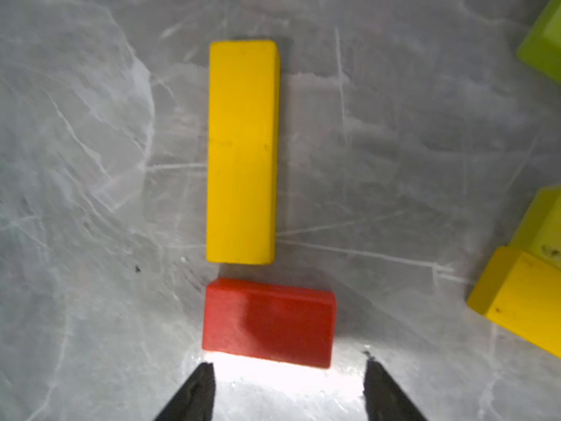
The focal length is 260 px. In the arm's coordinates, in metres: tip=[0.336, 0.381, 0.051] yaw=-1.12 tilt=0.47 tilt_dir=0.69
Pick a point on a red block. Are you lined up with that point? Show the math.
Red block: at (268, 322)
Spot straight below the gripper: (285, 351)
Offset right in the picture ≈ -0.008 m
Offset up in the picture ≈ 0.012 m
Picture right, in the arm's axes = (cos(yaw), sin(yaw)) = (cos(-1.12), sin(-1.12)) = (0.436, -0.900)
Picture up, in the arm's axes = (-sin(yaw), cos(yaw)) = (0.900, 0.436)
Move = offset right × picture right + offset up × picture up = -0.008 × (0.436, -0.900) + 0.012 × (0.900, 0.436) = (0.007, 0.012) m
Goal = tip + move = (0.336, 0.381) + (0.007, 0.012) = (0.343, 0.393) m
Distance to move = √(0.007² + 0.012²) = 0.014 m
Lined up (within 0.02 m)? 0.014 < 0.02, so yes
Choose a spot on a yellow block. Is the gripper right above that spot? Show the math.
Yellow block: at (245, 62)
Spot straight below the gripper: (285, 351)
Offset right in the picture ≈ -0.018 m
Offset up in the picture ≈ 0.117 m
Picture right, in the arm's axes = (cos(yaw), sin(yaw)) = (cos(-1.12), sin(-1.12)) = (0.436, -0.900)
Picture up, in the arm's axes = (-sin(yaw), cos(yaw)) = (0.900, 0.436)
Move = offset right × picture right + offset up × picture up = -0.018 × (0.436, -0.900) + 0.117 × (0.900, 0.436) = (0.097, 0.067) m
Goal = tip + move = (0.336, 0.381) + (0.097, 0.067) = (0.433, 0.448) m
Distance to move = √(0.097² + 0.067²) = 0.118 m
Lined up (within 0.02 m)? 0.118 ≥ 0.02, so no
